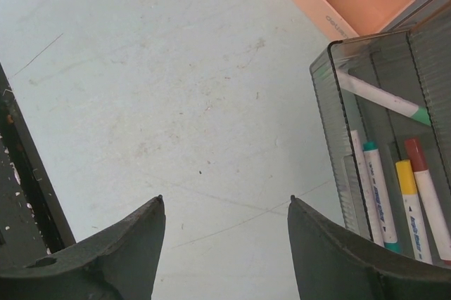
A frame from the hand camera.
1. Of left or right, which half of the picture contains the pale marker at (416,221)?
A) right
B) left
A) right
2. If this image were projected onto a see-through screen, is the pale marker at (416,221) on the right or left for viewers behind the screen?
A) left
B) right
A) left
